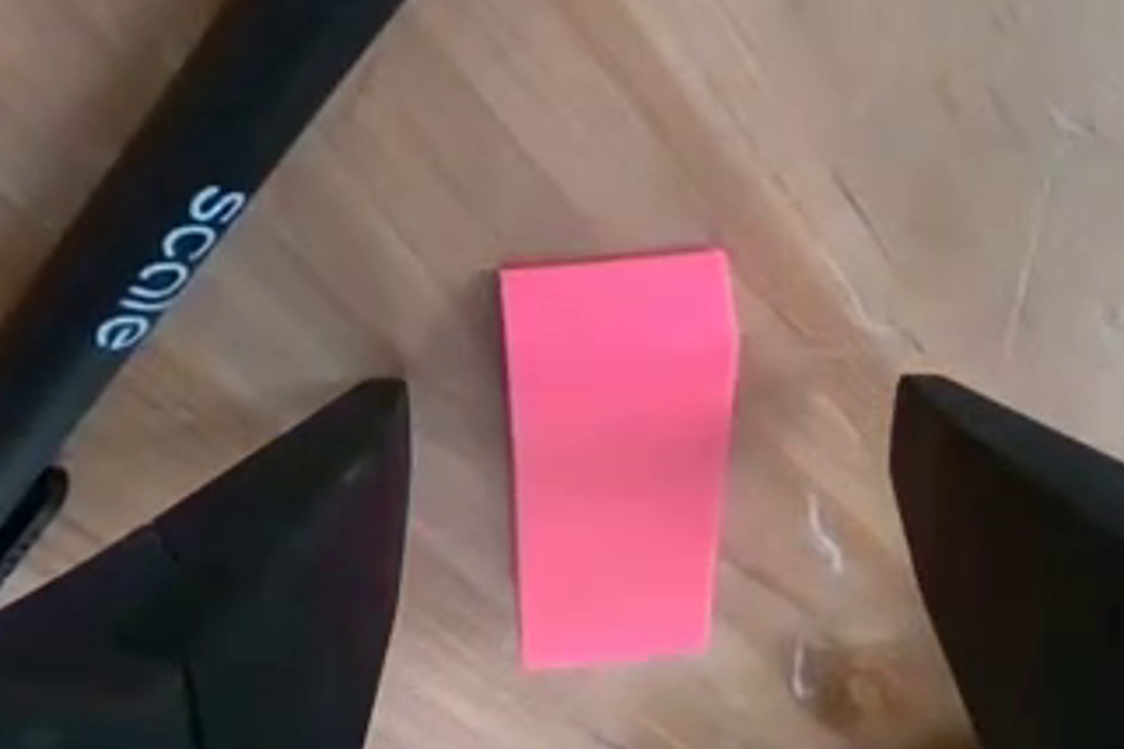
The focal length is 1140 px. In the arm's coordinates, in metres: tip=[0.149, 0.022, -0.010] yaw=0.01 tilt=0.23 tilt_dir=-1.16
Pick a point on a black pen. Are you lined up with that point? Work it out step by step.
Black pen: pixel (257, 124)
Going straight down, the gripper lands at: (660, 402)
Error right in the picture ≈ -0.034 m
Error up in the picture ≈ 0.036 m
Picture right, in the arm's axes = (cos(yaw), sin(yaw)) = (cos(0.01), sin(0.01)) = (1.000, 0.010)
Picture up, in the arm's axes = (-sin(yaw), cos(yaw)) = (-0.010, 1.000)
Move = error right × picture right + error up × picture up = -0.034 × (1.000, 0.010) + 0.036 × (-0.010, 1.000) = (-0.034, 0.036) m
Goal = tip + move = (0.149, 0.022) + (-0.034, 0.036) = (0.115, 0.058) m
Length of the move = √((-0.034)² + 0.036²) = 0.050 m
Lined up (within 0.02 m)? 0.050 ≥ 0.02, so no
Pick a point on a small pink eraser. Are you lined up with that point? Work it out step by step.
Small pink eraser: pixel (618, 449)
Going straight down, the gripper lands at: (660, 402)
Error right in the picture ≈ -0.004 m
Error up in the picture ≈ -0.006 m
Picture right, in the arm's axes = (cos(yaw), sin(yaw)) = (cos(0.01), sin(0.01)) = (1.000, 0.010)
Picture up, in the arm's axes = (-sin(yaw), cos(yaw)) = (-0.010, 1.000)
Move = error right × picture right + error up × picture up = -0.004 × (1.000, 0.010) + (-0.006) × (-0.010, 1.000) = (-0.004, -0.006) m
Goal = tip + move = (0.149, 0.022) + (-0.004, -0.006) = (0.145, 0.016) m
Length of the move = √((-0.004)² + (-0.006)²) = 0.007 m
Lined up (within 0.02 m)? 0.007 < 0.02, so yes
